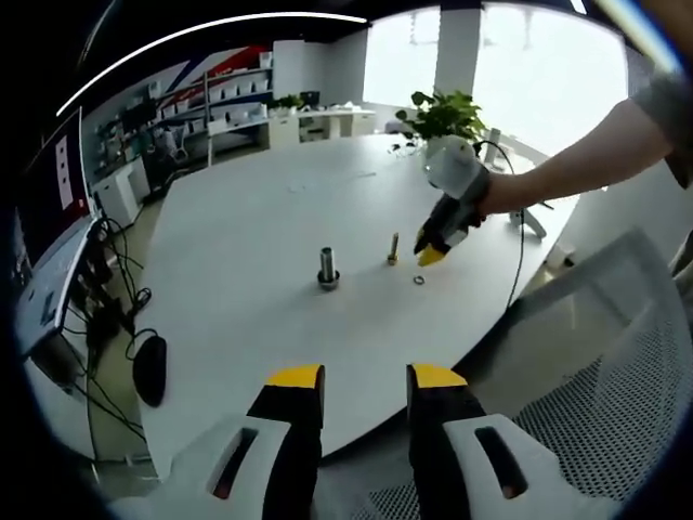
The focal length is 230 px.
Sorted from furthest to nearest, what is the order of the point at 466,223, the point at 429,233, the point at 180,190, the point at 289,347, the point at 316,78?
the point at 316,78 > the point at 180,190 > the point at 429,233 > the point at 466,223 > the point at 289,347

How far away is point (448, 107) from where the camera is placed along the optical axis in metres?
0.757

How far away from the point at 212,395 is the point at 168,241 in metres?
0.440

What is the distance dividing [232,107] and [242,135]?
2.388 ft

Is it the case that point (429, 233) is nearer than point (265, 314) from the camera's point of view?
No

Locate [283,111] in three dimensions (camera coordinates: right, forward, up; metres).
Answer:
(-1.121, 2.592, 2.188)

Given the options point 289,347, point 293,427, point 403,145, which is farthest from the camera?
point 403,145

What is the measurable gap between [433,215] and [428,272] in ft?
0.329

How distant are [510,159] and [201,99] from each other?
5.361 metres

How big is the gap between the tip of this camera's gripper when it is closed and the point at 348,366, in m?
0.156

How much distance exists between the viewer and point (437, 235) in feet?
1.086

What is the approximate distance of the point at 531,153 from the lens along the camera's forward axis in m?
1.709

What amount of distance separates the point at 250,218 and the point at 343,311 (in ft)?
1.138

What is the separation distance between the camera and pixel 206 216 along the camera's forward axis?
50.8 cm

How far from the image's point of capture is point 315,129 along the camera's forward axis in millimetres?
3918

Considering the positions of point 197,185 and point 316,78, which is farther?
point 316,78

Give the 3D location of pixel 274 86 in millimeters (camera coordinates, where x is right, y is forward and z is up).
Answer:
(-1880, 3554, 3842)

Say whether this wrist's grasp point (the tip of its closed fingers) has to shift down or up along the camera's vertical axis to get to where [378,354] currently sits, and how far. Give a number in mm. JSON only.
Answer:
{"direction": "down", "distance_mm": 64}

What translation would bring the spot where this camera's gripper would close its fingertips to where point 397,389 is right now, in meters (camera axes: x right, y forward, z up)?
(0.045, 0.117, -0.098)

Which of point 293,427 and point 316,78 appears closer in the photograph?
point 293,427

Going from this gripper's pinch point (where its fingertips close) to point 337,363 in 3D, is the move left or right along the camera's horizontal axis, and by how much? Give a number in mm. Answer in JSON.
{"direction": "left", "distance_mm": 28}

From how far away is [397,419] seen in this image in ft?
0.708

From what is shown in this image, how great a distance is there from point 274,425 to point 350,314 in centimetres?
26.2

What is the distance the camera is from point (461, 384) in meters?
0.083

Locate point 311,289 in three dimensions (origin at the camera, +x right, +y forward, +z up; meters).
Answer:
(-0.078, 0.348, -0.039)

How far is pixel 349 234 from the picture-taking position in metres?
0.460

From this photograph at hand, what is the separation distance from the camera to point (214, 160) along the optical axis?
3.391 metres
